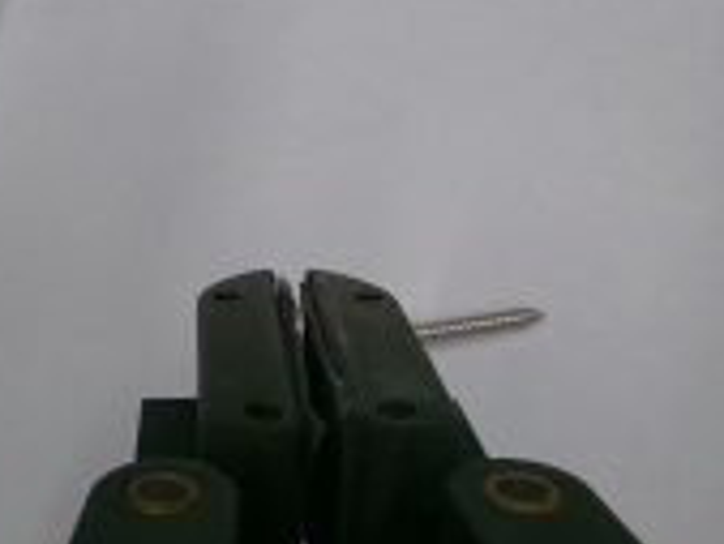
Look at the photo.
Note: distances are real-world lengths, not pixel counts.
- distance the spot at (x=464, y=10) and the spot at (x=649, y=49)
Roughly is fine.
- ~0.03 m
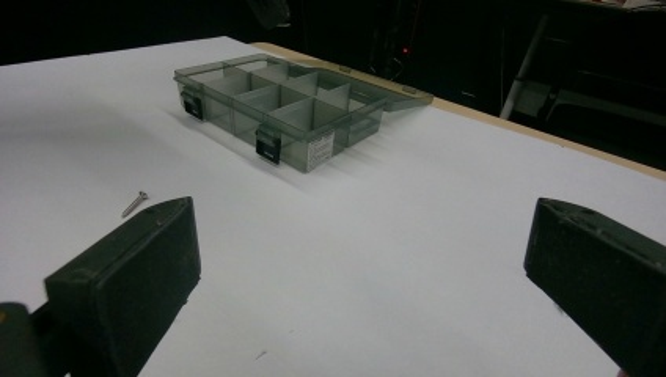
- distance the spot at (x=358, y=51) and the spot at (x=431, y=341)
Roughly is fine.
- ~1.81 m
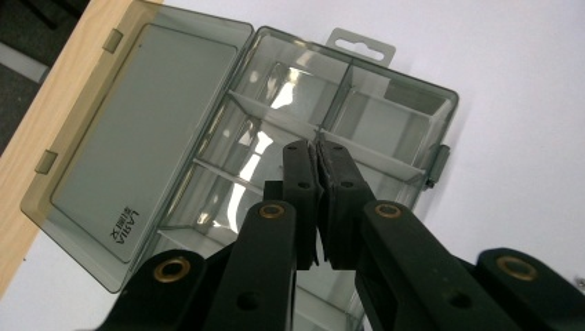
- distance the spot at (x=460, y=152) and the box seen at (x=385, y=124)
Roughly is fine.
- ~0.05 m
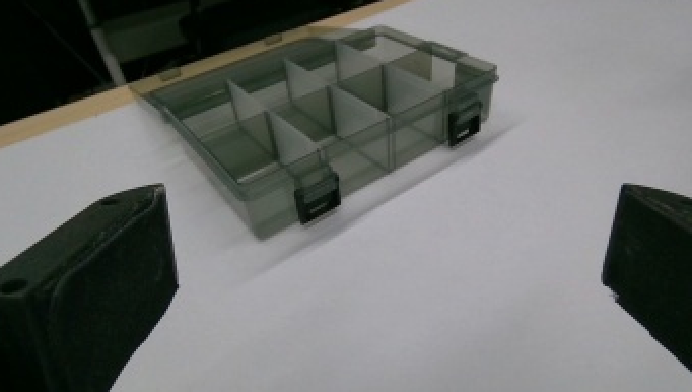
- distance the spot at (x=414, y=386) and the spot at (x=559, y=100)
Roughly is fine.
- ~0.26 m
